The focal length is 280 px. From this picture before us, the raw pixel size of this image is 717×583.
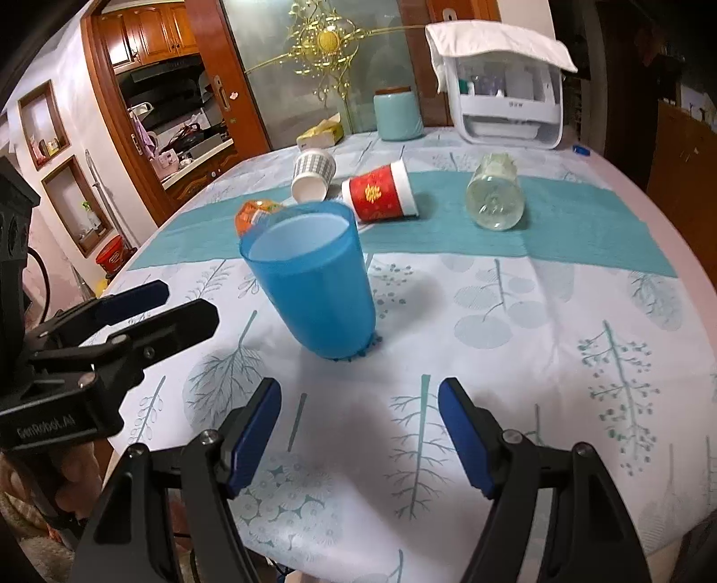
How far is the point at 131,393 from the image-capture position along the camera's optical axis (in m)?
0.22

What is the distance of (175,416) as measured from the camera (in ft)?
0.63

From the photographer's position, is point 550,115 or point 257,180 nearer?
point 550,115

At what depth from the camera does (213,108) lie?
5.603 ft

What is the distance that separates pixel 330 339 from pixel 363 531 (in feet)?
0.41

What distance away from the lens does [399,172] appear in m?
0.27

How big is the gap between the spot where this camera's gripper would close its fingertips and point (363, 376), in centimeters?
6.0

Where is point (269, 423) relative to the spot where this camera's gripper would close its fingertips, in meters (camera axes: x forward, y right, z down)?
(-0.030, -0.037, 0.009)

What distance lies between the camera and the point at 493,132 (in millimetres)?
450

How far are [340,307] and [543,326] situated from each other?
156 mm

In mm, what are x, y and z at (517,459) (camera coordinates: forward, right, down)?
(62, 46, 44)

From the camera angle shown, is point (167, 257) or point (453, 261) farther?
point (167, 257)

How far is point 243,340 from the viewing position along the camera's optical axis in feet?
0.77

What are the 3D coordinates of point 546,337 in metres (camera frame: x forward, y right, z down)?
(0.173, 0.142, 0.021)

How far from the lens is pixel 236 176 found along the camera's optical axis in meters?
0.67

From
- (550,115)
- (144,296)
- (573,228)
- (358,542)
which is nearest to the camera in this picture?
(358,542)

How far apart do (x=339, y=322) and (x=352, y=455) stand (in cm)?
8.4

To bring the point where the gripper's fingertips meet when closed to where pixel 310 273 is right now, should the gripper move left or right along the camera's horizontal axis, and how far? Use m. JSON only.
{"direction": "left", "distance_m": 0.025}

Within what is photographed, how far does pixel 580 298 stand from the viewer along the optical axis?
185mm

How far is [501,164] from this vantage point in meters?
0.25

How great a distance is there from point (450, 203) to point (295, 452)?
0.32 m

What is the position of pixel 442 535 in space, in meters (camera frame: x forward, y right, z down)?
(0.108, 0.046, 0.124)

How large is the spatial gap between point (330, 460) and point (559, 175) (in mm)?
529

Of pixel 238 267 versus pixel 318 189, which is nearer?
pixel 238 267

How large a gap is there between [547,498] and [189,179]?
6.183 feet

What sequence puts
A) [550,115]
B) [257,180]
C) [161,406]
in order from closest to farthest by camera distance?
[161,406] < [550,115] < [257,180]

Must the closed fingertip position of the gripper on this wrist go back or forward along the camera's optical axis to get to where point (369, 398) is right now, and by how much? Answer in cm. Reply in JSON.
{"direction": "forward", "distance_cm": 4.8}
